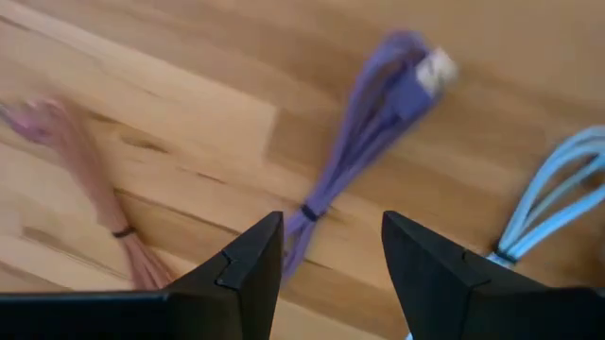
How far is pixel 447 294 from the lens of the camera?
0.216 feet

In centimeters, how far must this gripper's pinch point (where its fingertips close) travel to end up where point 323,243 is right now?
8.8

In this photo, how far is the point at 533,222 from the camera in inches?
6.18

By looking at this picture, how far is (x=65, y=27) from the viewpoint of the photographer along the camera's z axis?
0.155m

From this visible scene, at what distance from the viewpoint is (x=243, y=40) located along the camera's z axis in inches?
5.59

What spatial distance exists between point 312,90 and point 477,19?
74 millimetres

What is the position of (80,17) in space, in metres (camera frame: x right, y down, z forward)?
(-0.114, -0.076, 0.151)

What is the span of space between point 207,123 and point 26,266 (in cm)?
24.4

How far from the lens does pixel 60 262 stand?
10.04 inches

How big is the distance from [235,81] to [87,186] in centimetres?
13.7

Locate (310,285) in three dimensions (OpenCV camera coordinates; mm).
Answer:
(1, 81, 213)

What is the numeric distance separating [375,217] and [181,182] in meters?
0.120

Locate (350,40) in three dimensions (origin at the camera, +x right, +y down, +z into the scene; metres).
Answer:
(0.018, -0.057, 0.134)

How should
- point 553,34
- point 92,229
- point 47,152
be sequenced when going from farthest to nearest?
point 92,229 → point 47,152 → point 553,34

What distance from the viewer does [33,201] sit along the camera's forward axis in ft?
0.735

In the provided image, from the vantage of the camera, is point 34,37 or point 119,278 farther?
point 119,278

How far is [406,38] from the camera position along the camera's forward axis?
0.423 ft

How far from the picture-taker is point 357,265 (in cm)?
19.6

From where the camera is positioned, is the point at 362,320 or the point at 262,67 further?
the point at 362,320

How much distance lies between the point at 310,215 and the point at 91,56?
0.147 m

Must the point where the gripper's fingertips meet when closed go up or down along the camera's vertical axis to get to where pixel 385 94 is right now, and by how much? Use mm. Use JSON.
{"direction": "up", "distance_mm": 53}

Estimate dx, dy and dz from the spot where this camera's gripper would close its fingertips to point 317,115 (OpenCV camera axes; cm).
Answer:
(-0.6, -4.6, 4.4)

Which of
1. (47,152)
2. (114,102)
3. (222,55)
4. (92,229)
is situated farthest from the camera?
(92,229)

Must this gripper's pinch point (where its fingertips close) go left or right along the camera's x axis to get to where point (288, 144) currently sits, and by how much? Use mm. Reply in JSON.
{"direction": "left", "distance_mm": 21}

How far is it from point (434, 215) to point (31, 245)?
1.023 feet

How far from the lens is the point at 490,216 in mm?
162

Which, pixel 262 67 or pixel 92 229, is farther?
pixel 92 229
